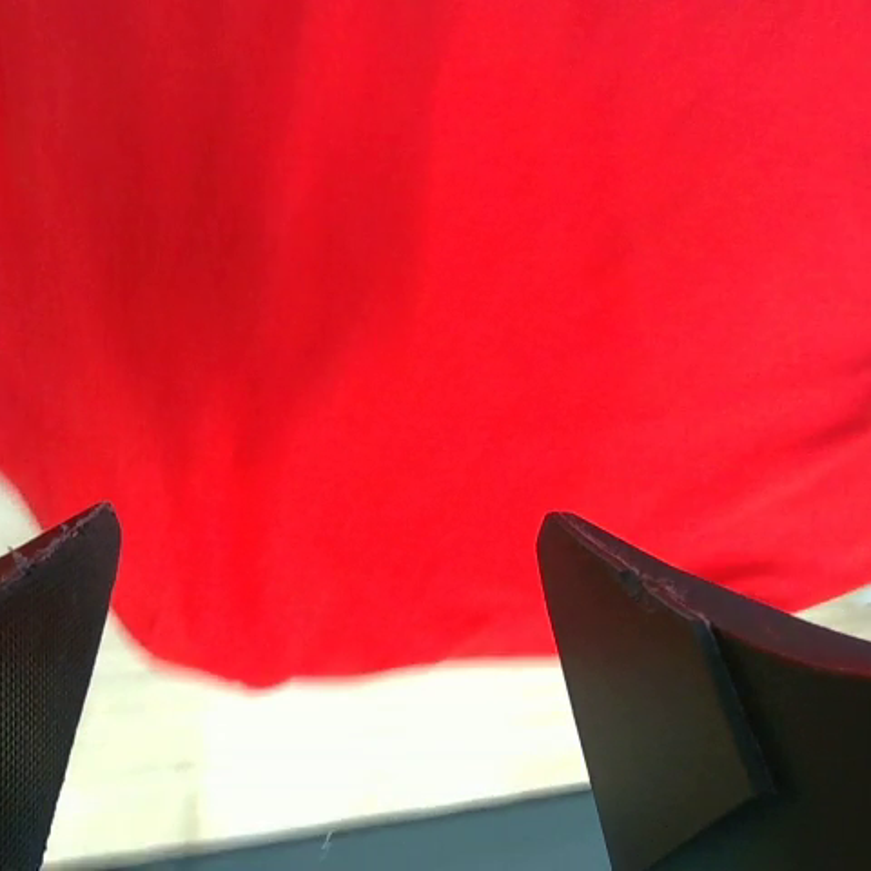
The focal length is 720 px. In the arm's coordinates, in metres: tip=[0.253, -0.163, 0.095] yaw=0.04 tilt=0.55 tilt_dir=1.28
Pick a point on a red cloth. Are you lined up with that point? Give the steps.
Red cloth: pixel (345, 289)
Going straight down, the gripper lands at: (283, 402)
Error right in the picture ≈ 0.020 m
Error up in the picture ≈ 0.035 m
Picture right, in the arm's axes = (cos(yaw), sin(yaw)) = (cos(0.04), sin(0.04)) = (0.999, 0.040)
Picture up, in the arm's axes = (-sin(yaw), cos(yaw)) = (-0.040, 0.999)
Move = error right × picture right + error up × picture up = 0.020 × (0.999, 0.040) + 0.035 × (-0.040, 0.999) = (0.019, 0.036) m
New position = tip + move = (0.253, -0.163) + (0.019, 0.036) = (0.272, -0.127) m
Length of the move = √(0.019² + 0.036²) = 0.041 m
Lined up (within 0.02 m)? 0.041 ≥ 0.02, so no
